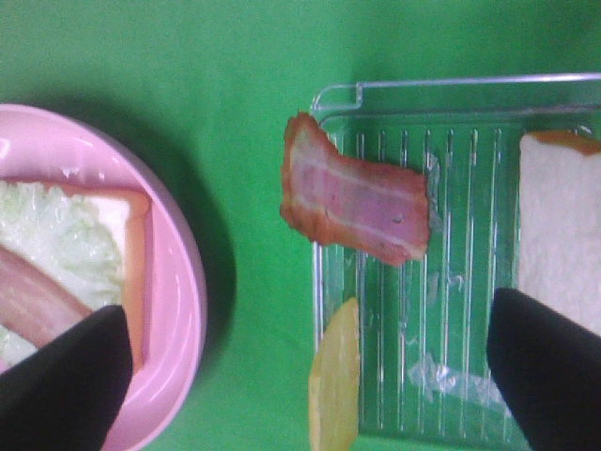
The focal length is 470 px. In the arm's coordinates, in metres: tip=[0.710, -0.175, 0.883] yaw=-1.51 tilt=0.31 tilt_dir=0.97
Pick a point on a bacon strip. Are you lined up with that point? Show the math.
Bacon strip: at (341, 199)
Where the gripper would land: (354, 229)
Gap right in the image ≈ -0.006 m
Gap up in the image ≈ 0.016 m
Image right, in the arm's axes = (cos(yaw), sin(yaw)) = (cos(-1.51), sin(-1.51)) = (0.061, -0.998)
Image up, in the arm's axes = (-sin(yaw), cos(yaw)) = (0.998, 0.061)
Move = gap right * image right + gap up * image up = -0.006 * (0.061, -0.998) + 0.016 * (0.998, 0.061) = (0.016, 0.007) m
Goal = tip + move = (0.710, -0.175) + (0.016, 0.007) = (0.726, -0.168) m
Length of the move = sqrt(0.016^2 + 0.007^2) = 0.017 m
Lined up (within 0.02 m)? 0.017 < 0.02, so yes
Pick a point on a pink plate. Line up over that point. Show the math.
Pink plate: at (44, 146)
Where the gripper would land: (354, 229)
Gap right in the image ≈ -0.179 m
Gap up in the image ≈ 0.038 m
Image right, in the arm's axes = (cos(yaw), sin(yaw)) = (cos(-1.51), sin(-1.51)) = (0.061, -0.998)
Image up, in the arm's axes = (-sin(yaw), cos(yaw)) = (0.998, 0.061)
Move = gap right * image right + gap up * image up = -0.179 * (0.061, -0.998) + 0.038 * (0.998, 0.061) = (0.027, 0.181) m
Goal = tip + move = (0.710, -0.175) + (0.027, 0.181) = (0.737, 0.006) m
Length of the move = sqrt(0.027^2 + 0.181^2) = 0.183 m
Already lined up (within 0.02 m)? 0.183 >= 0.02, so no
